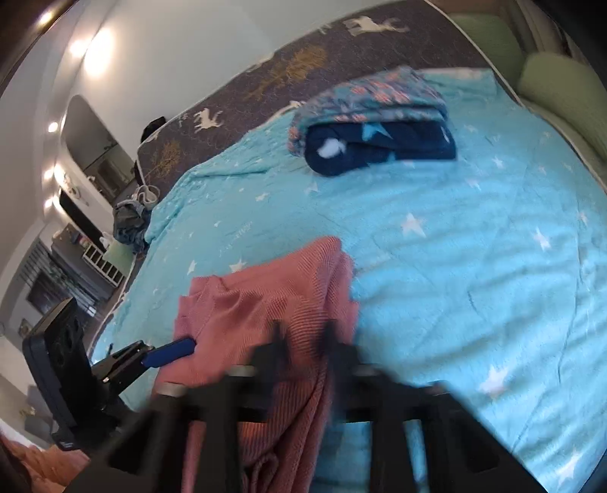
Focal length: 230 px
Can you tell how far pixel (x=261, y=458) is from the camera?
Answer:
Approximately 3.3 in.
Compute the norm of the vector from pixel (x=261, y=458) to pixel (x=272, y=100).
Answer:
Approximately 42.2 in.
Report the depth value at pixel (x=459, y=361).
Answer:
Approximately 4.0 in.
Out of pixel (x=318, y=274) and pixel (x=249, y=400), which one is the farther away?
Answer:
Pixel (x=318, y=274).
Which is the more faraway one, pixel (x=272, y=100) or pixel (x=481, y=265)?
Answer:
Pixel (x=272, y=100).
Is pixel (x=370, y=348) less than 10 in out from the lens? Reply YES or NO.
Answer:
YES.
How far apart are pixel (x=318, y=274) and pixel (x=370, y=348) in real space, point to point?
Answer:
Approximately 2.2 in.
